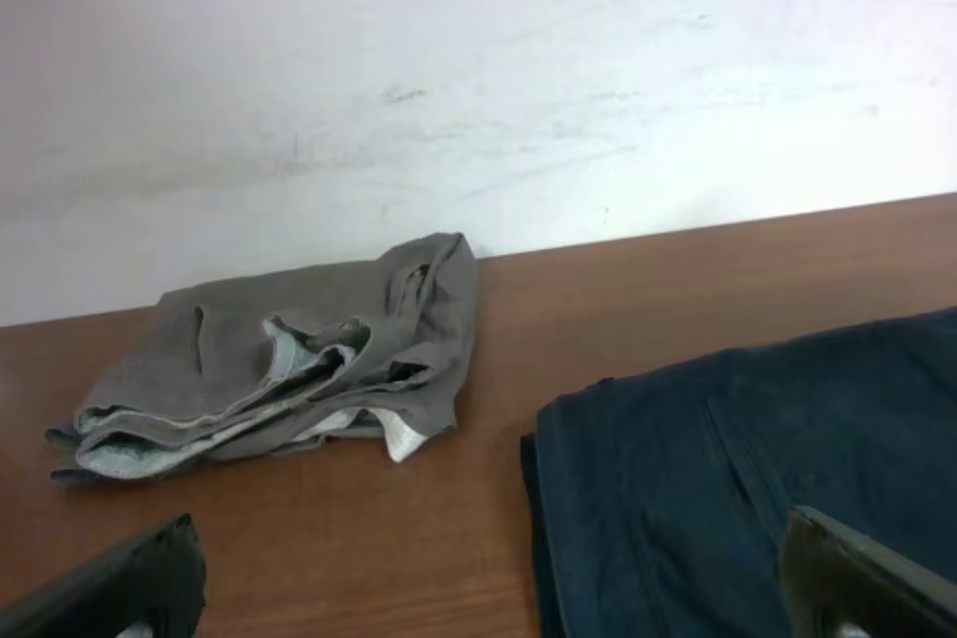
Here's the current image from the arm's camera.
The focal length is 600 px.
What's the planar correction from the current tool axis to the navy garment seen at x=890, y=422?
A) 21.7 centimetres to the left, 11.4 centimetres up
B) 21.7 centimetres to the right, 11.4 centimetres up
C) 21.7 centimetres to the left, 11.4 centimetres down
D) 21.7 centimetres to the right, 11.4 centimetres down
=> D)
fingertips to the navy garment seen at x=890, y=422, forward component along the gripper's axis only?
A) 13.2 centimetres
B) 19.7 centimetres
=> B)
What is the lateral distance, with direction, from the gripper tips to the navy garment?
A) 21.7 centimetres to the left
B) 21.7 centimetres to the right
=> B)
